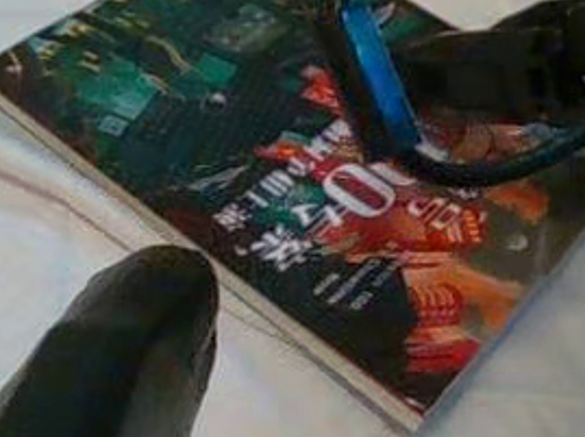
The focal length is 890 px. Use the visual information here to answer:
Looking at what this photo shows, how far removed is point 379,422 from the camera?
277 millimetres

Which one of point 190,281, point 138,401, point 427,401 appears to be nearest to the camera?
point 138,401

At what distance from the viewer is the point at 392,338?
27.5 centimetres

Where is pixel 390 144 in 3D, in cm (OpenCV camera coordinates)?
(2.7, -2.0, 23.9)

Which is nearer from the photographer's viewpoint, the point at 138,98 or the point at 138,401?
the point at 138,401

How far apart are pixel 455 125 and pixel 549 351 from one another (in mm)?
85

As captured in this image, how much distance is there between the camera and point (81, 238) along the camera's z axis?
31.4 cm

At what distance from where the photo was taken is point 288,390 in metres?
0.281

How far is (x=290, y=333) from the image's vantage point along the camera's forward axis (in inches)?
11.22

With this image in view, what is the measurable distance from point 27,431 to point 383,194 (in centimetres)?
24.6

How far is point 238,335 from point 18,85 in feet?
0.437

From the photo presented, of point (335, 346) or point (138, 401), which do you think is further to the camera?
point (335, 346)

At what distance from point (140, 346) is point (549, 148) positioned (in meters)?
0.182

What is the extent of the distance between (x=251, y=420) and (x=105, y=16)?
179 mm

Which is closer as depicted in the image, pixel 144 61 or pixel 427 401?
pixel 427 401

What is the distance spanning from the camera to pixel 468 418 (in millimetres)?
280

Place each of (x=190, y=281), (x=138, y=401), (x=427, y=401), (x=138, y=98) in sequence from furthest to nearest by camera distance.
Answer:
(x=138, y=98), (x=427, y=401), (x=190, y=281), (x=138, y=401)

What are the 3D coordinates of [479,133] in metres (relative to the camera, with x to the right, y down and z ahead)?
(0.067, -0.030, 0.317)

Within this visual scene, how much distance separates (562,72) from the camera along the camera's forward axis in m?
0.256

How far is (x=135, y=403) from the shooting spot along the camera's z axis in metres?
0.074

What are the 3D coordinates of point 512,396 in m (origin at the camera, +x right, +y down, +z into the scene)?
(0.071, 0.057, 0.285)

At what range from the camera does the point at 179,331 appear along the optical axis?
0.292 ft

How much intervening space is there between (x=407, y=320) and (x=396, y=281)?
15 mm
